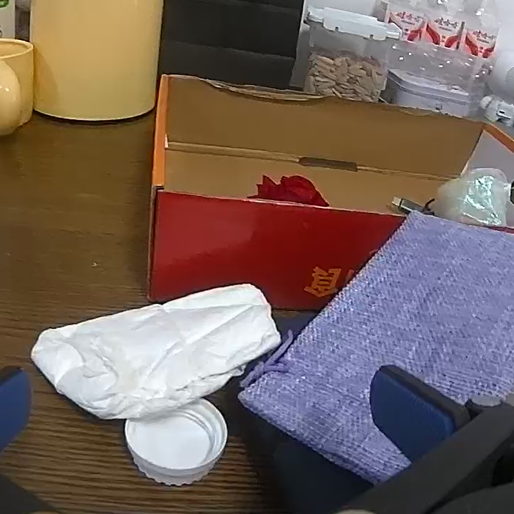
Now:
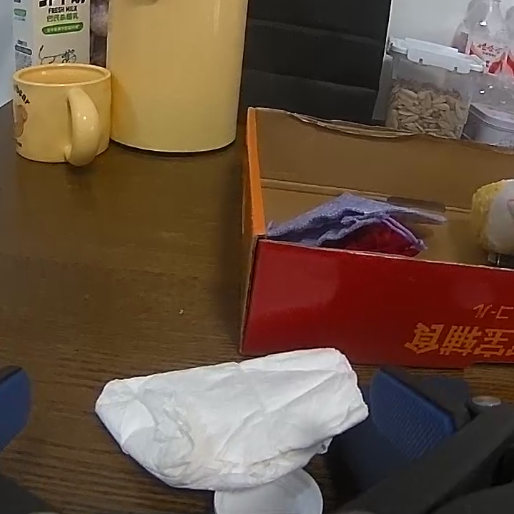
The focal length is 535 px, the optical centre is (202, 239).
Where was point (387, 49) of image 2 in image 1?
[303, 18]
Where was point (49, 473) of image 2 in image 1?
out of view
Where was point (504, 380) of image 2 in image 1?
hidden
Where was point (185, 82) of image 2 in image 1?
[104, 53]
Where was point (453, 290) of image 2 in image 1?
[348, 235]
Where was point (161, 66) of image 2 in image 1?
[82, 38]
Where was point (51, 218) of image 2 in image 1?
out of view
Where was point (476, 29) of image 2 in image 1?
out of view
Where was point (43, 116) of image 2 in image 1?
out of view
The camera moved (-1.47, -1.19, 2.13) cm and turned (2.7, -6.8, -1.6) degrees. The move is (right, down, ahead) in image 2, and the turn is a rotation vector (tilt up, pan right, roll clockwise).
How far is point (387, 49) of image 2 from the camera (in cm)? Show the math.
In image 1: (303, 18)
Lens distortion: too large to triangulate
Depth by eye: about 58.5 cm
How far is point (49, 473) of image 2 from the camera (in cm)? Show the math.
In image 1: out of view, so can't triangulate
Depth by eye: about 20.2 cm
